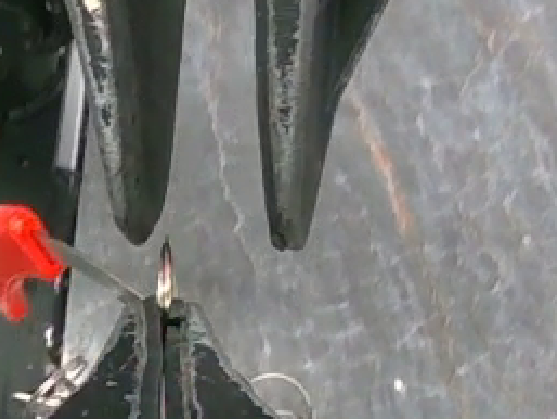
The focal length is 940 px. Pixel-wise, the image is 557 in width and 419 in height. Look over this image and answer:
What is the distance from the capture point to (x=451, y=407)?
454 millimetres

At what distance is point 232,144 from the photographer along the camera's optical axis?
0.487 m

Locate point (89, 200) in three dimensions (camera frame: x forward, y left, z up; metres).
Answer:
(0.459, 0.095, 0.004)

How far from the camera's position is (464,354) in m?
0.466

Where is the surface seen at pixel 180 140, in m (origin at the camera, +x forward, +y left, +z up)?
(0.482, 0.052, 0.036)

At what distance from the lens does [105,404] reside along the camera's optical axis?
0.098m

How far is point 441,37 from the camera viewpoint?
0.538 m

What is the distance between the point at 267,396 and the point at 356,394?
43 millimetres

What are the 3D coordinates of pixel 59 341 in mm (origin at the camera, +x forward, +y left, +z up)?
(428, 103, -62)

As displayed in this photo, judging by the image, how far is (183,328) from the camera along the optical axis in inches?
5.12

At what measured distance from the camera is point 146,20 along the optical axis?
0.154m

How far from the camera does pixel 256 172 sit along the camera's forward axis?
19.02 inches

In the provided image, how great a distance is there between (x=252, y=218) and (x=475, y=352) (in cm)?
12.6

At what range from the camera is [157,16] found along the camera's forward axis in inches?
6.30

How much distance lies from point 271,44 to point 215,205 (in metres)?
0.334

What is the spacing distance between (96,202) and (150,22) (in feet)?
1.024
